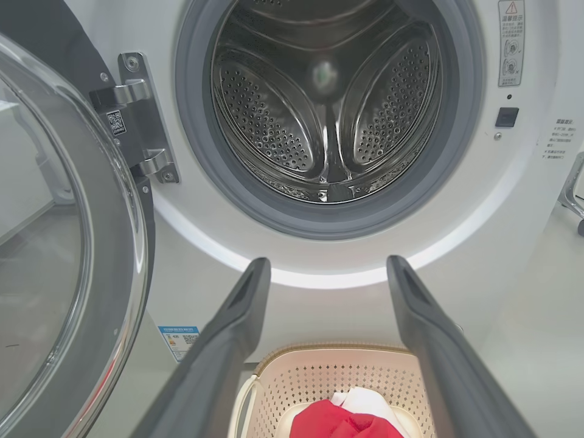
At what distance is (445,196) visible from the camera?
35.0 cm

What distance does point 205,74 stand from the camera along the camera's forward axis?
0.325 meters

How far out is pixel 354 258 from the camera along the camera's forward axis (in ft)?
1.339

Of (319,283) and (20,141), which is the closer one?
(20,141)

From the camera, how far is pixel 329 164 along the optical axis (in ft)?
1.322

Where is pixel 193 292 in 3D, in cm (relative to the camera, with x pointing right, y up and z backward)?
(-14.4, -10.9, -44.8)

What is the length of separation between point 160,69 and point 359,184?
0.249 m

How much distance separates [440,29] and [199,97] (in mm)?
248

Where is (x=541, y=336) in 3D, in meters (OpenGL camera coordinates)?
(0.587, -0.278, -0.617)

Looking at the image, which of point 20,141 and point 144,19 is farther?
point 144,19

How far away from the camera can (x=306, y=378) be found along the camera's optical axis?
461 millimetres

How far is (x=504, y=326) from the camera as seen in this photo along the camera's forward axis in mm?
636

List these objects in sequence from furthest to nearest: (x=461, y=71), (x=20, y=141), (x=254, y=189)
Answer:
(x=254, y=189) → (x=461, y=71) → (x=20, y=141)

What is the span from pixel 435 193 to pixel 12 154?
387 mm

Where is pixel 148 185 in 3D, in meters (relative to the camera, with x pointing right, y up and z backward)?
(-0.150, 0.035, -0.332)

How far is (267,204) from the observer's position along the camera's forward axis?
14.99 inches

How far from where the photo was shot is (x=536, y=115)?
11.12 inches

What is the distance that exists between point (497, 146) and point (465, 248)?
138mm

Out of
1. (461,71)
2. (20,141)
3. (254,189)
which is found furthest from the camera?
(254,189)

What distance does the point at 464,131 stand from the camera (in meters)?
0.306

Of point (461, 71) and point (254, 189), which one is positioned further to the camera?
point (254, 189)

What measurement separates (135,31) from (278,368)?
1.478 feet

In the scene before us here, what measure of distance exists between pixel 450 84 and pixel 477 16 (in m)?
0.061
